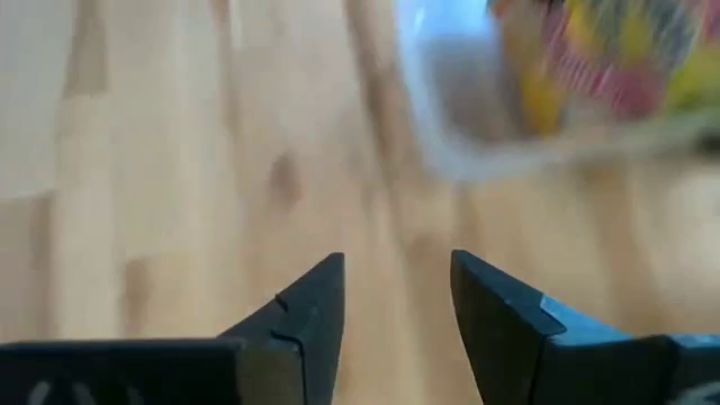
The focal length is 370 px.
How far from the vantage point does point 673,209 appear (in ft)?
0.823

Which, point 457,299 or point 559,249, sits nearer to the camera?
point 457,299

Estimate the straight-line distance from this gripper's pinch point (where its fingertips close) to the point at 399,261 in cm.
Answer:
13.3

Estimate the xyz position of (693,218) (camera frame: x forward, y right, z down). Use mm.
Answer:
(249, 224, 11)

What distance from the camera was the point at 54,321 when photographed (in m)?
0.227

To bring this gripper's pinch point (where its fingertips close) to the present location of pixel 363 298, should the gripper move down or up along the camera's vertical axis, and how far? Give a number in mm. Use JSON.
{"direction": "down", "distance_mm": 43}

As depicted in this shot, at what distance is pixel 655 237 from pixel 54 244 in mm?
402

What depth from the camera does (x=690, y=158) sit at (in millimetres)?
260

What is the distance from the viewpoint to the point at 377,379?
0.222 m

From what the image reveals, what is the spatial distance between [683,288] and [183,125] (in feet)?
1.175

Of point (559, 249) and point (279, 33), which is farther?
point (279, 33)

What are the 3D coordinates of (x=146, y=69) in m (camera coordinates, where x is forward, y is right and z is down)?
(0.272, -0.166, -0.100)

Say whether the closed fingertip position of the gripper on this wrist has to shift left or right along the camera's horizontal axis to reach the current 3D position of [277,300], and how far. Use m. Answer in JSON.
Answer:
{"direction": "left", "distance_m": 0.028}

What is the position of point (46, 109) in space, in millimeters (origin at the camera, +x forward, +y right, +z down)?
(263, -233, -68)

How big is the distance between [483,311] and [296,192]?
187 millimetres

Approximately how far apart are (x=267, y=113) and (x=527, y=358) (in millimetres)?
243

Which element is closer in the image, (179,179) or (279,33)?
(179,179)

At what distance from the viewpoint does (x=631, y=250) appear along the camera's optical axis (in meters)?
0.244

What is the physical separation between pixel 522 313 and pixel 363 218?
0.182m

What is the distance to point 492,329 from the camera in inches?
3.04

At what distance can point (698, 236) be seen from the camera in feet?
0.808

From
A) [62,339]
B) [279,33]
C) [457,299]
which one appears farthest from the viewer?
[279,33]

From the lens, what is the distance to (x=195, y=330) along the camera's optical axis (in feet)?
0.745

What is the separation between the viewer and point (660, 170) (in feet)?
0.846

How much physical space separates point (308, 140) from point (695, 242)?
0.274 m

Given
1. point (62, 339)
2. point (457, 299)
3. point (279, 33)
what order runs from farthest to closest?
point (279, 33) > point (62, 339) > point (457, 299)

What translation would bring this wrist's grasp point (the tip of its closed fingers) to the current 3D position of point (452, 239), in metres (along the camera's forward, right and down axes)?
(0.135, 0.046, 0.006)
